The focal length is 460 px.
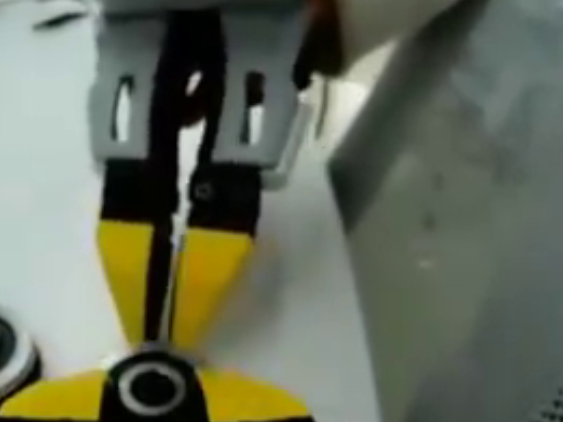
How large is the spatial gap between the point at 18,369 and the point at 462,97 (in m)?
0.24

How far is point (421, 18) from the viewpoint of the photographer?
0.750 ft

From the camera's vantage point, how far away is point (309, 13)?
6.21 inches

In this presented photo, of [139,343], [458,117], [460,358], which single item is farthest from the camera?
[458,117]

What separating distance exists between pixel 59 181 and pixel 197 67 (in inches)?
4.70

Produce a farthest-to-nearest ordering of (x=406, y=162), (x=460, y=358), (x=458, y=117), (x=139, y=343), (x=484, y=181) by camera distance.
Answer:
(x=406, y=162), (x=458, y=117), (x=484, y=181), (x=460, y=358), (x=139, y=343)

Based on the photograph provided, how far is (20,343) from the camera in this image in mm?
124

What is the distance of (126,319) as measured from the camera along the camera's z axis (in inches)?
5.58

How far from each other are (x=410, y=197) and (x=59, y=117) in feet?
0.82

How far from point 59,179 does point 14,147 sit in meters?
0.06

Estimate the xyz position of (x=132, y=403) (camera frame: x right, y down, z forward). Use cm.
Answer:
(-3.8, 5.5, 11.6)

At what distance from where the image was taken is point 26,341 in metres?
0.13

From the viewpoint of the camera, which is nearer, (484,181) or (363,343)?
(363,343)

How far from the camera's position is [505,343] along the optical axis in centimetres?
17.6

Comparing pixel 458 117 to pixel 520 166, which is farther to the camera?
pixel 458 117

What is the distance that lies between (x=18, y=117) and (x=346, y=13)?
248mm

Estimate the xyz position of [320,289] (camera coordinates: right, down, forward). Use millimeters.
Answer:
(18, 34, 198)

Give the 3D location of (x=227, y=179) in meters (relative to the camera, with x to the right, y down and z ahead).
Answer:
(-0.017, -0.010, 0.145)

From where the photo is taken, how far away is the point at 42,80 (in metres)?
0.37

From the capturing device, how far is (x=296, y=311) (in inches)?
7.30

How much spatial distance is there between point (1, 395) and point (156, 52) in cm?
12.8

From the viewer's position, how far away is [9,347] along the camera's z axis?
0.12 meters

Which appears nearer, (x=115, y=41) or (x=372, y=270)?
(x=115, y=41)
